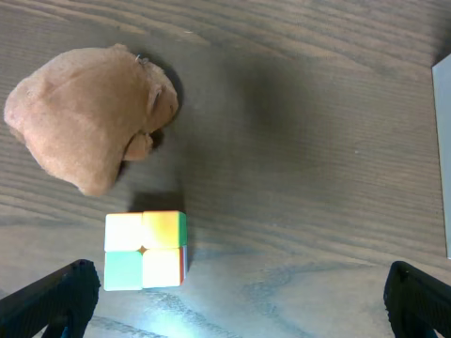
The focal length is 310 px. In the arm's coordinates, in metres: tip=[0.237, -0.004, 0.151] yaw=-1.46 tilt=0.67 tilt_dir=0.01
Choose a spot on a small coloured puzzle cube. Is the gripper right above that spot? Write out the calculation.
Small coloured puzzle cube: pixel (146, 235)
Going straight down, the gripper lands at: (219, 251)
Error right in the picture ≈ -0.050 m
Error up in the picture ≈ 0.013 m
Picture right, in the arm's axes = (cos(yaw), sin(yaw)) = (cos(-1.46), sin(-1.46)) = (0.111, -0.994)
Picture up, in the arm's axes = (-sin(yaw), cos(yaw)) = (0.994, 0.111)
Move = error right × picture right + error up × picture up = -0.050 × (0.111, -0.994) + 0.013 × (0.994, 0.111) = (0.007, 0.051) m
Target = tip + move = (0.237, -0.004) + (0.007, 0.051) = (0.244, 0.047) m
Length of the move = √(0.007² + 0.051²) = 0.051 m
Lined up (within 0.02 m)? 0.051 ≥ 0.02, so no
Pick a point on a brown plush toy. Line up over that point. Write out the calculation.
Brown plush toy: pixel (87, 107)
Going straight down, the gripper lands at: (219, 251)
Error right in the picture ≈ -0.084 m
Error up in the picture ≈ 0.089 m
Picture right, in the arm's axes = (cos(yaw), sin(yaw)) = (cos(-1.46), sin(-1.46)) = (0.111, -0.994)
Picture up, in the arm's axes = (-sin(yaw), cos(yaw)) = (0.994, 0.111)
Move = error right × picture right + error up × picture up = -0.084 × (0.111, -0.994) + 0.089 × (0.994, 0.111) = (0.079, 0.093) m
Target = tip + move = (0.237, -0.004) + (0.079, 0.093) = (0.316, 0.089) m
Length of the move = √(0.079² + 0.093²) = 0.122 m
Lined up before moving (within 0.02 m)? 0.122 ≥ 0.02, so no
